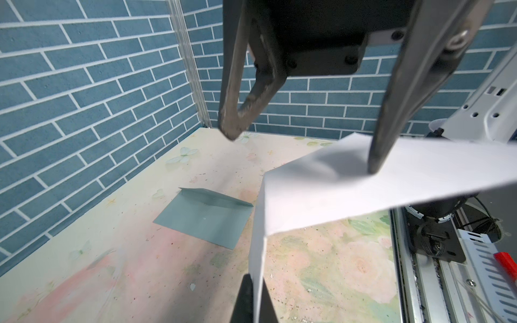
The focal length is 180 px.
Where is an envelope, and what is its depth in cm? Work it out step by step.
Pixel: (204, 218)
Opposite edges: (195, 237), (211, 190)
Apparent span = sqrt((211 - 195)^2 + (237 - 190)^2) = 50 px
Actual span: about 12.3 cm
Distance = focal length * actual span / apparent span = 180 * 12.3 / 50 = 44.3 cm
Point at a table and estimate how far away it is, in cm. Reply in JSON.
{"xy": [140, 266], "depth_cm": 36.0}
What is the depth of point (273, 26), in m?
0.116
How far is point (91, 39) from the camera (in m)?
0.462
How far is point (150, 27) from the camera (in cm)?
58.4
